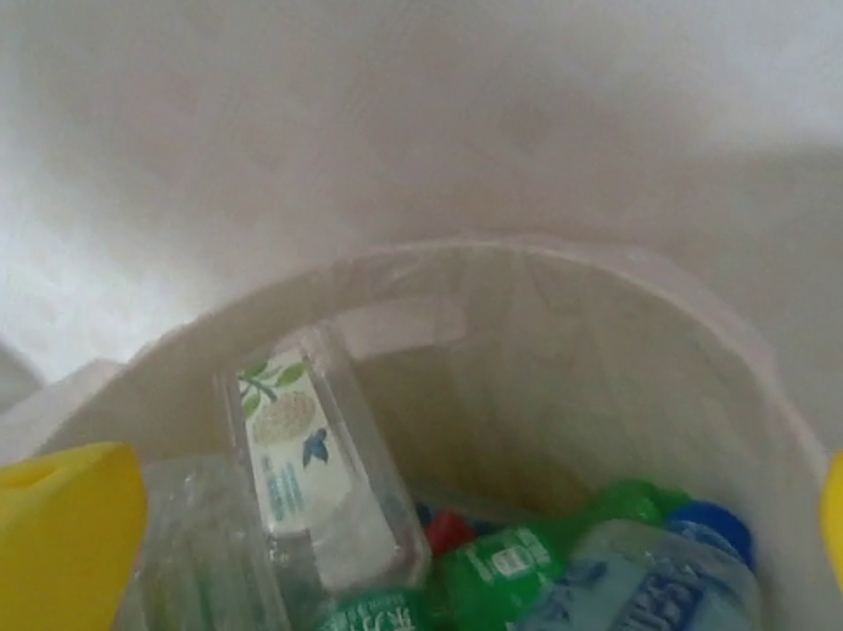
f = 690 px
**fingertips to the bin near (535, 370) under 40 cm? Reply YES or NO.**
YES

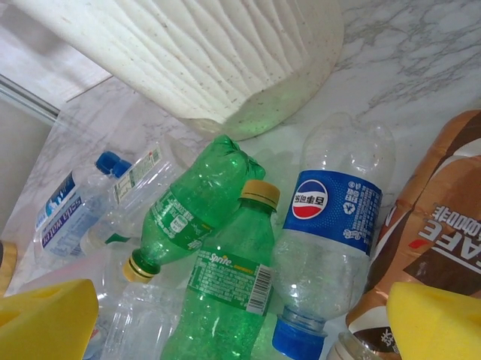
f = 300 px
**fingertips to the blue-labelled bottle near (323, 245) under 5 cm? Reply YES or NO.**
NO

